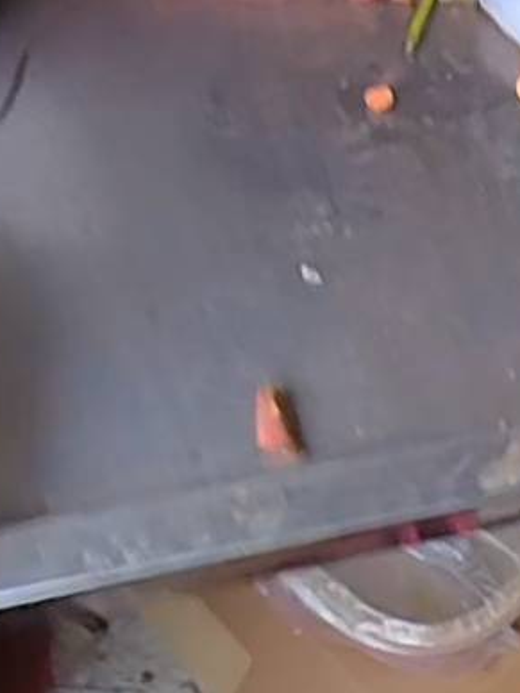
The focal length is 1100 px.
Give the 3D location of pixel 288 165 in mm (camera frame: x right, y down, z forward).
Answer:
(9, -60, 358)

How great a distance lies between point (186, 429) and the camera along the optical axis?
0.312 metres

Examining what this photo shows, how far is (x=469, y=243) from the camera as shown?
329 mm

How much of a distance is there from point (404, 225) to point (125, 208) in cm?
9.0

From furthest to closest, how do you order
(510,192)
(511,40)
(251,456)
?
(511,40) → (510,192) → (251,456)

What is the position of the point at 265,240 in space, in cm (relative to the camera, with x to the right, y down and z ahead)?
(0.2, -3.3, 34.1)

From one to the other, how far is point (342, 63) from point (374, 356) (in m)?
0.125

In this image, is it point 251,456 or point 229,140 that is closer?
point 251,456

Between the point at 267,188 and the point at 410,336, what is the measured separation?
0.241 ft

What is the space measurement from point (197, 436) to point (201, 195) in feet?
0.287

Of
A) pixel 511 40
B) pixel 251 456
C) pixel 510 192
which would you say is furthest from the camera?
pixel 511 40

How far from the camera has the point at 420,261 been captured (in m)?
0.328

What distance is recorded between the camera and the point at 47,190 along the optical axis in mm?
370

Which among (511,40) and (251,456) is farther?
(511,40)

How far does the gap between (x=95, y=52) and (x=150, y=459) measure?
17.5 cm

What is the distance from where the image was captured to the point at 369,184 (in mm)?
346

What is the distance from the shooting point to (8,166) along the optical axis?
15.03 inches

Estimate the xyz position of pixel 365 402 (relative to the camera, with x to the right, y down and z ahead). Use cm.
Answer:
(2.9, 1.5, 30.8)

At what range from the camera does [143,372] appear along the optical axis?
0.325m

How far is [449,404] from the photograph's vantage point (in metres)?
0.304

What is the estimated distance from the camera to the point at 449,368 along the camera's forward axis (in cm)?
30.9

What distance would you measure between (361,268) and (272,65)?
101 mm
